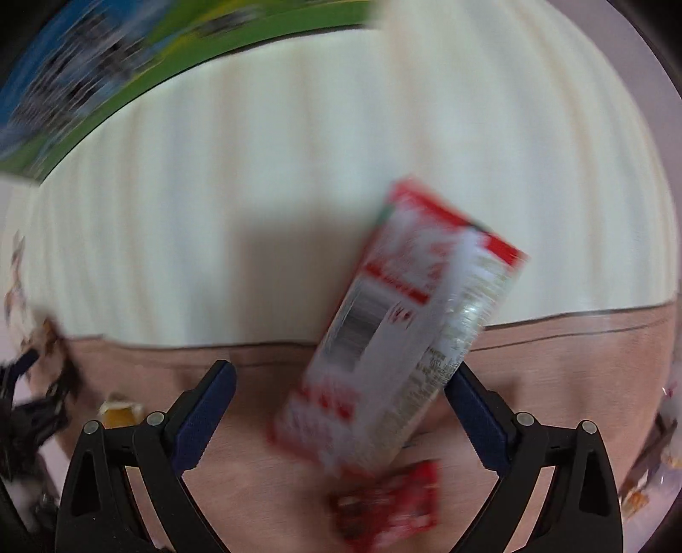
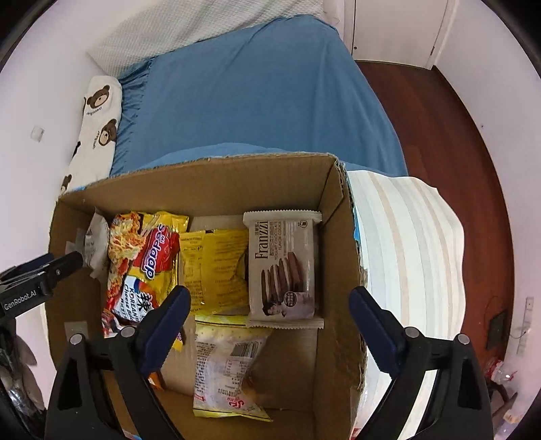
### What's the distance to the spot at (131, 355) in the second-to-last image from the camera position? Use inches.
4.6in.

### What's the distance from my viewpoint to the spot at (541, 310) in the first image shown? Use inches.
3.4in.

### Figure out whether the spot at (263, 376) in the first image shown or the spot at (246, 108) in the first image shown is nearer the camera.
The spot at (246, 108) in the first image shown.

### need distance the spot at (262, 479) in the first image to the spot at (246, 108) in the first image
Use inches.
7.5in.

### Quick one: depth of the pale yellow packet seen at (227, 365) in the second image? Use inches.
6.4in.

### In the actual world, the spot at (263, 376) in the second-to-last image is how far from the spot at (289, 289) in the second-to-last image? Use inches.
1.7in.

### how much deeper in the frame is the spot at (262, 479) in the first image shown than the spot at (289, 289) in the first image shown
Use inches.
1.0in.

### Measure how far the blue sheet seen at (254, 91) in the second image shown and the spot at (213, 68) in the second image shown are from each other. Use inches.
12.6in.

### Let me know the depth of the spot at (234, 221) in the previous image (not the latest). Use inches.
3.6in.

